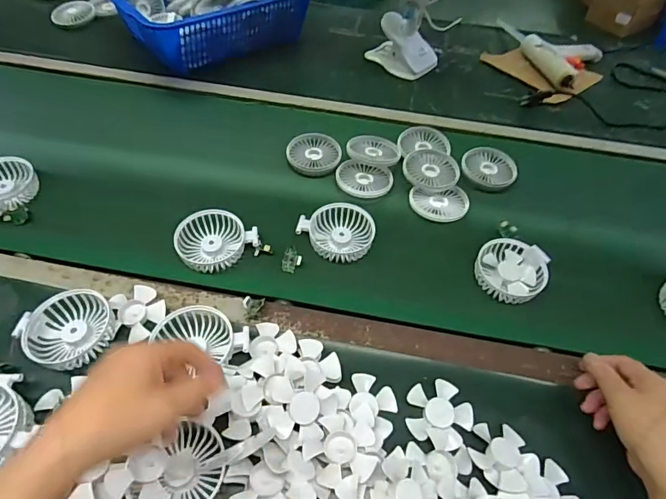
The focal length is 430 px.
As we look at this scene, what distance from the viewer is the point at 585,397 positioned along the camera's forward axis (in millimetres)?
483

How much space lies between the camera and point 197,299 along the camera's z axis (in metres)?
0.543

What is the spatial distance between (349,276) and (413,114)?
1.242 feet

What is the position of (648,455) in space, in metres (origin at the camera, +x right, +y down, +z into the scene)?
(0.290, 0.190, 0.399)

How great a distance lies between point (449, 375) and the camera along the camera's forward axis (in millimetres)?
487

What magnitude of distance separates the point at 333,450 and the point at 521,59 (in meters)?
0.921

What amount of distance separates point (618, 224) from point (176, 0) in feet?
3.354

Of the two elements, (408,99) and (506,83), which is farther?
(506,83)

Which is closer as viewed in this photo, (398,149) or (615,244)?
(398,149)

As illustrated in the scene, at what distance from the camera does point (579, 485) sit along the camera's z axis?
444mm

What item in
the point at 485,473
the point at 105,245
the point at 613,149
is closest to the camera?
the point at 485,473

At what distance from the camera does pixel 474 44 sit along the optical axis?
1016 mm

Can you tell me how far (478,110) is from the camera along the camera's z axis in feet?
2.815

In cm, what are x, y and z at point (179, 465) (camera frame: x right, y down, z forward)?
(-14.6, 20.5, 41.3)

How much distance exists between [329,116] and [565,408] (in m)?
0.577

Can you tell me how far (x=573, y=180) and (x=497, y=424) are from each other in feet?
1.990

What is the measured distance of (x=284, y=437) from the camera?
426 mm

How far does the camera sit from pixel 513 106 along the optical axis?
862 millimetres

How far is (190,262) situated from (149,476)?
0.256 meters

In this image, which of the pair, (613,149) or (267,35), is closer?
(613,149)

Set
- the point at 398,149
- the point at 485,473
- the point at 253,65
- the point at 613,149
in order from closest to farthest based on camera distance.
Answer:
1. the point at 485,473
2. the point at 398,149
3. the point at 613,149
4. the point at 253,65

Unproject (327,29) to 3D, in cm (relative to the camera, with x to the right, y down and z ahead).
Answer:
(-1.4, -52.2, 103.1)

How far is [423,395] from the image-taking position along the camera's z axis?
1.584 feet
